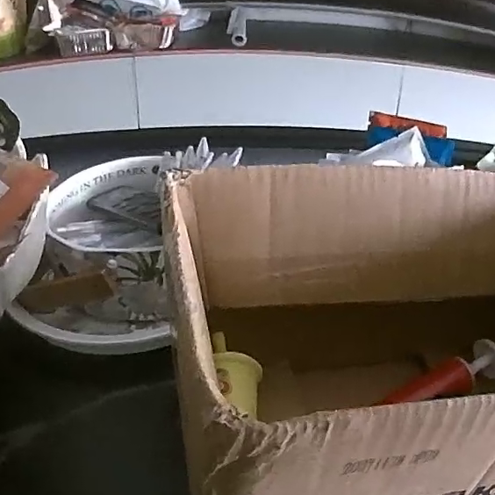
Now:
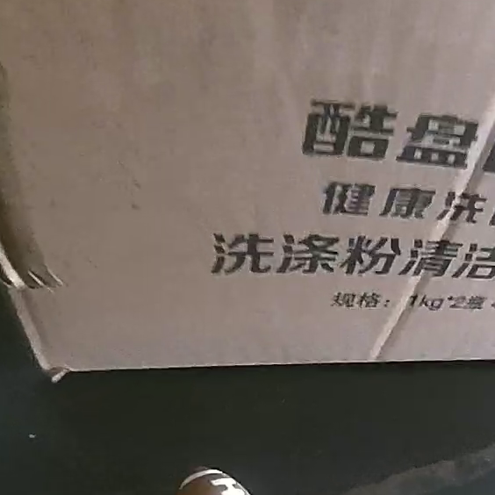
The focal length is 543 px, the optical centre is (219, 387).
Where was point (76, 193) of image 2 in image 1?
out of view
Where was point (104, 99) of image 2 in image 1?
out of view
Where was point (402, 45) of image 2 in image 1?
[434, 481]
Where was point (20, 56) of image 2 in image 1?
out of view
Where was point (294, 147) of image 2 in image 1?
out of view
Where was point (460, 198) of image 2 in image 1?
out of view
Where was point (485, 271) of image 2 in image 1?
out of view
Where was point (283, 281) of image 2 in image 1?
out of view
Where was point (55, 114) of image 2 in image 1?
out of view
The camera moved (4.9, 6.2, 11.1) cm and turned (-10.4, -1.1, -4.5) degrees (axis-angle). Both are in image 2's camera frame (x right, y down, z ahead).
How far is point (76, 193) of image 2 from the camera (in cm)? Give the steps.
Same point in image 1: out of view, so can't triangulate
Estimated depth: about 9.9 cm
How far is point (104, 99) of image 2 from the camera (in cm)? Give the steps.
Same point in image 1: out of view, so can't triangulate
Estimated depth: about 8.0 cm
